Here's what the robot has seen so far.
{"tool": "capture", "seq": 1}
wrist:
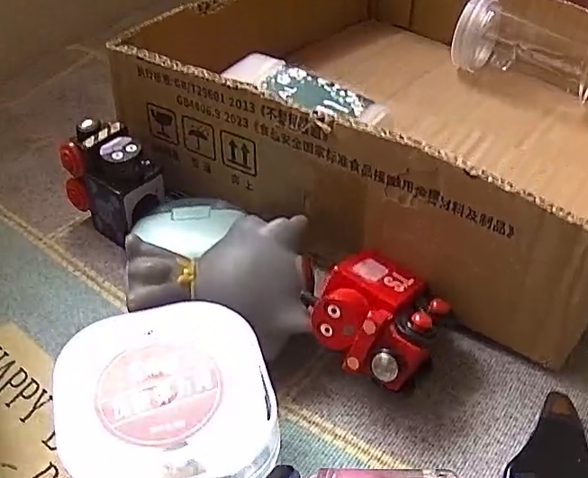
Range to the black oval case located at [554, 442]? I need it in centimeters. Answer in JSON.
{"estimate_cm": 22.6}
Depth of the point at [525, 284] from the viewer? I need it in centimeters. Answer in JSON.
{"estimate_cm": 24.3}
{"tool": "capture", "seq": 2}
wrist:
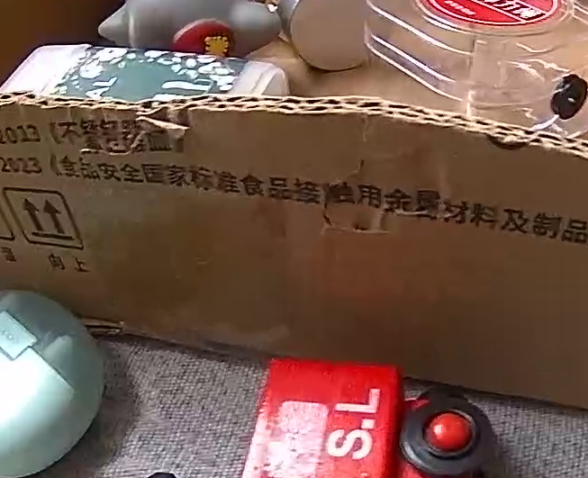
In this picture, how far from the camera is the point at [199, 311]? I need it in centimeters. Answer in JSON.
{"estimate_cm": 16.7}
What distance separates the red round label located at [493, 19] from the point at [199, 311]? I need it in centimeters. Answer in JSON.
{"estimate_cm": 11.9}
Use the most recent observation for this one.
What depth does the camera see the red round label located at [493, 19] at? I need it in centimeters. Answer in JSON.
{"estimate_cm": 18.9}
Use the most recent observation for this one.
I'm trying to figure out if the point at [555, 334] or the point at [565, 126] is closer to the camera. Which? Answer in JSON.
{"estimate": "point at [555, 334]"}
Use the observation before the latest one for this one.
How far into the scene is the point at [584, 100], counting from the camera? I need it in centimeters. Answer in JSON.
{"estimate_cm": 41.6}
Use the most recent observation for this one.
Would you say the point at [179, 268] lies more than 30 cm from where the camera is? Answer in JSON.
{"estimate": false}
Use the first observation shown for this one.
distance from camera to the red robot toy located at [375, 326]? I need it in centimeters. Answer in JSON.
{"estimate_cm": 23.2}
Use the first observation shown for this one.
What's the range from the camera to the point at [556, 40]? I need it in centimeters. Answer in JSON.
{"estimate_cm": 41.3}
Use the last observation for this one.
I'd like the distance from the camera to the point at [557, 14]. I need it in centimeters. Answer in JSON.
{"estimate_cm": 18.9}
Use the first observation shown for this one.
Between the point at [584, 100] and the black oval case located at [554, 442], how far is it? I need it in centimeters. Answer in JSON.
{"estimate_cm": 27.4}
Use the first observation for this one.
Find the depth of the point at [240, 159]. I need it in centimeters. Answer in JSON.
{"estimate_cm": 30.4}
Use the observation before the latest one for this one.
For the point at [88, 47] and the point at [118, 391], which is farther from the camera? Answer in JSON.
{"estimate": "point at [88, 47]"}
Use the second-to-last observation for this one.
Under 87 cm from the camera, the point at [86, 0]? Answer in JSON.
{"estimate": true}
